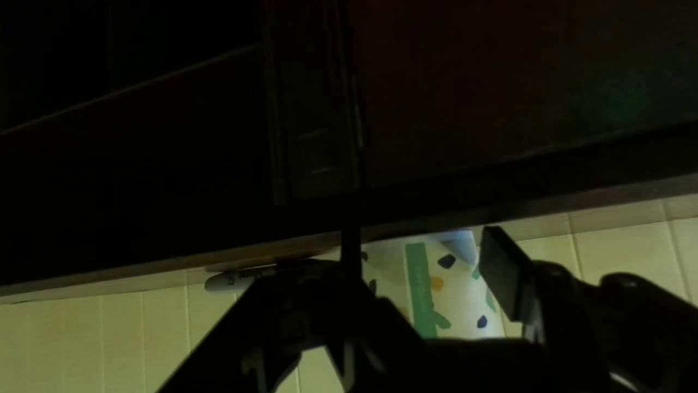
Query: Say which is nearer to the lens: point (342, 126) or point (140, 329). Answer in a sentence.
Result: Of point (342, 126) and point (140, 329), the shallower in depth is point (342, 126).
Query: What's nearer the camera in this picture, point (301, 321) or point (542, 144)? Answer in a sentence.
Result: For point (301, 321) versus point (542, 144), closer to the camera is point (301, 321).
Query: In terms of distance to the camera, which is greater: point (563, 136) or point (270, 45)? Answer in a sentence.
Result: Checking point (563, 136) against point (270, 45), the farther from the camera turns out to be point (270, 45).
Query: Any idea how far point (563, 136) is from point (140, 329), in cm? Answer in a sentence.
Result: The distance separating point (563, 136) and point (140, 329) is roughly 60.3 cm.
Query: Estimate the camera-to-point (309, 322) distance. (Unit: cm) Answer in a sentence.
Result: Point (309, 322) lies at roughly 11.7 cm from the camera.
